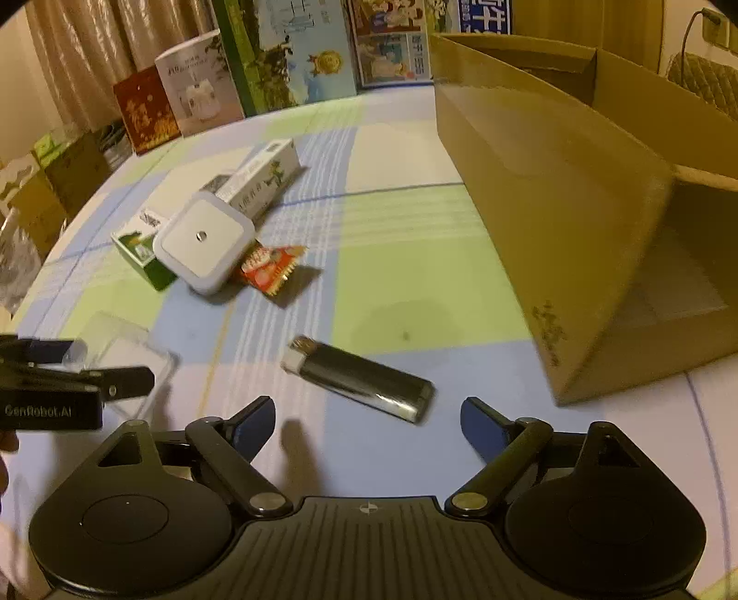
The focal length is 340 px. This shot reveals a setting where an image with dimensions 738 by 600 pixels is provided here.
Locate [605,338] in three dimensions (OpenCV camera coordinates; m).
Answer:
(0.089, 0.007, 0.107)

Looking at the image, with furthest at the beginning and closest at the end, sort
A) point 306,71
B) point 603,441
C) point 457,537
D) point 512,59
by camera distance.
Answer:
point 306,71 → point 512,59 → point 603,441 → point 457,537

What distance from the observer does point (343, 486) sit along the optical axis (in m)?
0.148

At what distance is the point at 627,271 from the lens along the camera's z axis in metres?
0.085

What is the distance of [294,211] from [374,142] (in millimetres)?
150

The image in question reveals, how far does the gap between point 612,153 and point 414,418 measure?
139 millimetres

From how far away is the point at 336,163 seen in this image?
1.138 feet

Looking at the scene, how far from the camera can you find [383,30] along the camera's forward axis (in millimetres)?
432

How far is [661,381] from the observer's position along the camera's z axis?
0.147 m

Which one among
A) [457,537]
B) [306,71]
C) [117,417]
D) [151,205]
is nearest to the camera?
[457,537]

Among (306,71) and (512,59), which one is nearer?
(512,59)

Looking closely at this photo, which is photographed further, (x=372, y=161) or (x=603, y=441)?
(x=372, y=161)

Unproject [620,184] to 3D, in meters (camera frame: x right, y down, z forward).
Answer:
(0.077, -0.041, 0.078)

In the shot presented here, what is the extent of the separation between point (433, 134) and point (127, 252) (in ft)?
1.173

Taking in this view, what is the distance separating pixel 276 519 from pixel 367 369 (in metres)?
0.125

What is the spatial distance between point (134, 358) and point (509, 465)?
9.90 inches

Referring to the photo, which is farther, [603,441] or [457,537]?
[603,441]

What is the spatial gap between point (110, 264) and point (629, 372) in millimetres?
461

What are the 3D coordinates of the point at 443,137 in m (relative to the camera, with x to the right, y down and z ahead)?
(0.082, -0.198, 0.332)

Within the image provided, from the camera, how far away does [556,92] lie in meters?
0.095

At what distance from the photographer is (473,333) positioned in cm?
19.3

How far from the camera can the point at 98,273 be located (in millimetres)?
301

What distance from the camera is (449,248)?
241 millimetres
